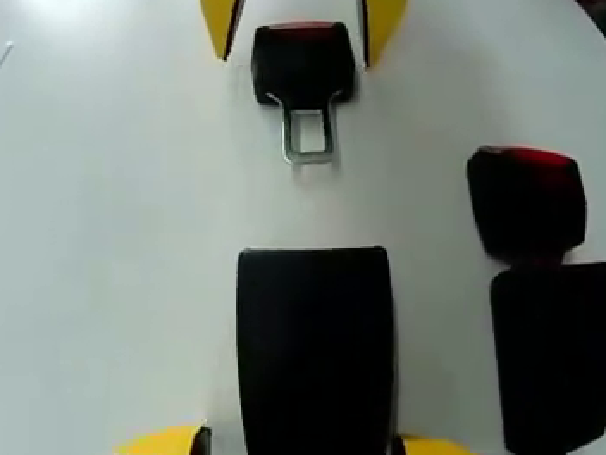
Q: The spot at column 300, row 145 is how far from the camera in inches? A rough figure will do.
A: 6 in
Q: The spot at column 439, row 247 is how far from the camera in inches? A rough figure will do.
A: 6 in
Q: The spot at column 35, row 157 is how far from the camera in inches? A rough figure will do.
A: 7 in
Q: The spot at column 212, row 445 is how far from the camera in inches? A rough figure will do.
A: 4 in
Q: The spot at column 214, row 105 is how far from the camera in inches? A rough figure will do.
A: 7 in
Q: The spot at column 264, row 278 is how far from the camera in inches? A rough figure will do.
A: 4 in
